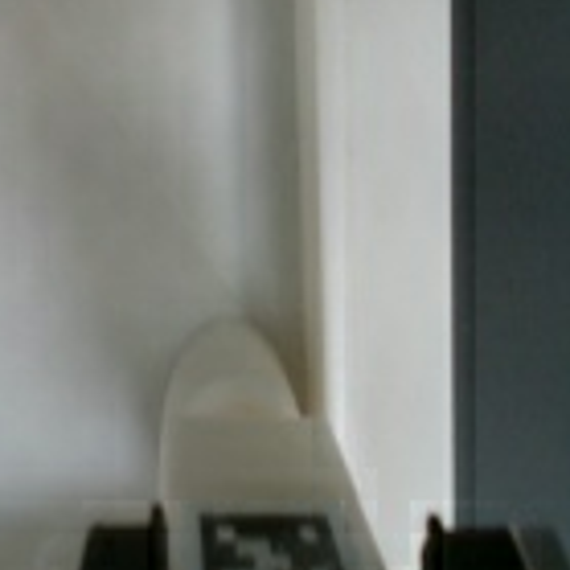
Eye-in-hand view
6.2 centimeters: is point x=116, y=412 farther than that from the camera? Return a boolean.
True
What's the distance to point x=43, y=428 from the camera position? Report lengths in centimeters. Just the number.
14.5
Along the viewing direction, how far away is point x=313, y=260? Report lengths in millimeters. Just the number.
144
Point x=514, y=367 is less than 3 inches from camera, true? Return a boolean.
False
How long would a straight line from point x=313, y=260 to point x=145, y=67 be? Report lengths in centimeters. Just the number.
4.4
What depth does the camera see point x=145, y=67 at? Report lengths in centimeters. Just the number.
13.9
